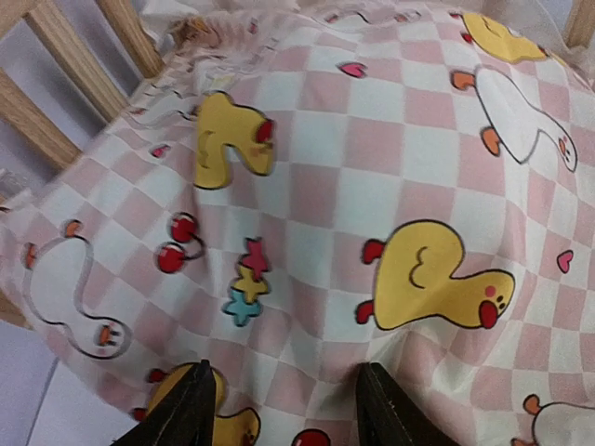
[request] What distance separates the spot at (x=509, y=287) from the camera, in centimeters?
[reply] 7.4 centimeters
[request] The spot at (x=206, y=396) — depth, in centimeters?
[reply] 8.5 centimeters
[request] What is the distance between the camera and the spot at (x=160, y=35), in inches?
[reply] 10.8 inches
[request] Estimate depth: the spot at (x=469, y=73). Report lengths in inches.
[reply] 3.6 inches
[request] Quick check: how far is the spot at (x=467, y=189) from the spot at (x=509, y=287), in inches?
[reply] 1.2 inches
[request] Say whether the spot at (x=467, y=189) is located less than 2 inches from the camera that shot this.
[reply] no
